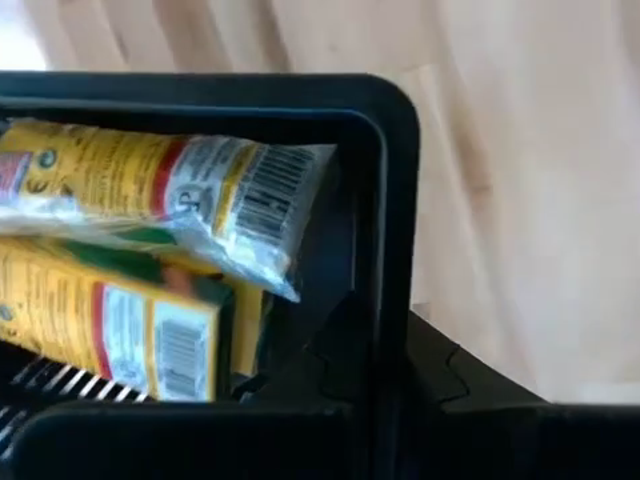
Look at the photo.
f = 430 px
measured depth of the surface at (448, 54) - 252 mm
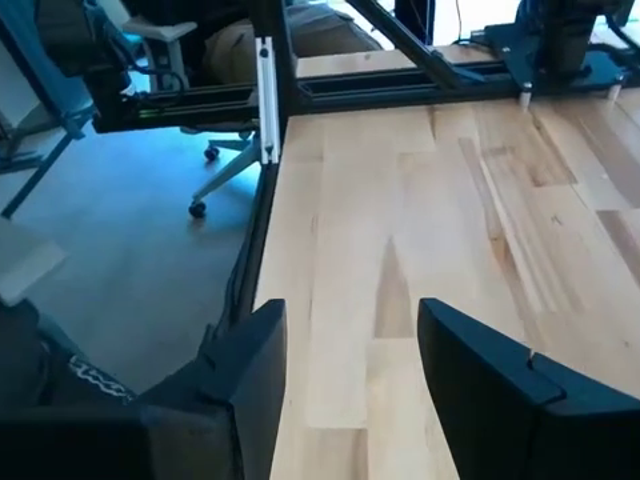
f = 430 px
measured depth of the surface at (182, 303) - 1452 mm
